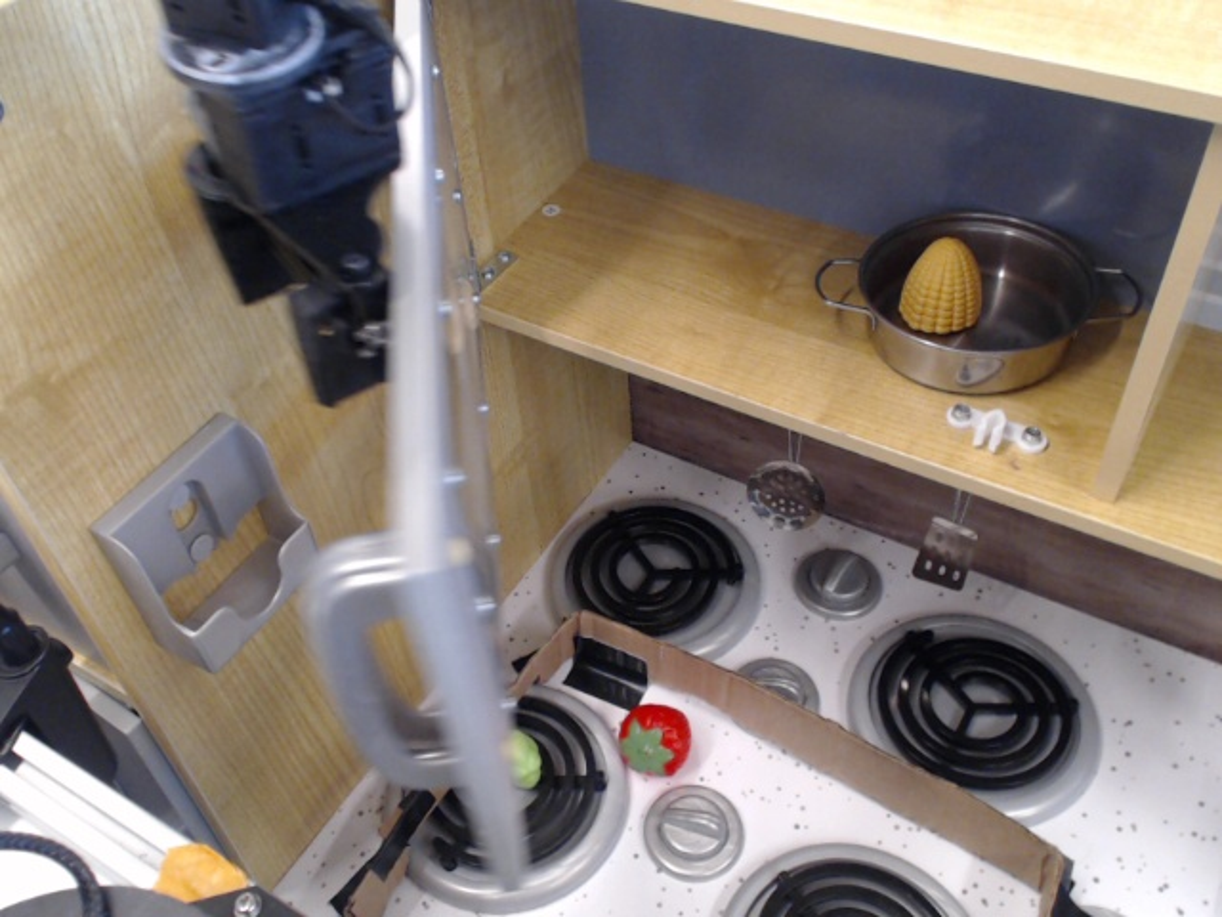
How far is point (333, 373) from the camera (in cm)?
34.2
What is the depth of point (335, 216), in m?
0.321
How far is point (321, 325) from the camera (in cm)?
32.4
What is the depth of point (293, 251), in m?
0.338
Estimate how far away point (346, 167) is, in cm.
32.7
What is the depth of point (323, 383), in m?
0.346
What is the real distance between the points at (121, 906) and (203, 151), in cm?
21.8
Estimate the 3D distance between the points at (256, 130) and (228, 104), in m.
0.010
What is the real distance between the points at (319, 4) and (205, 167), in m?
0.088
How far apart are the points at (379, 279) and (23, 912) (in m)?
0.182
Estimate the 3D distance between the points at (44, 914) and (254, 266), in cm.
20.4
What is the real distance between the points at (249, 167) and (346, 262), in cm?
3.6
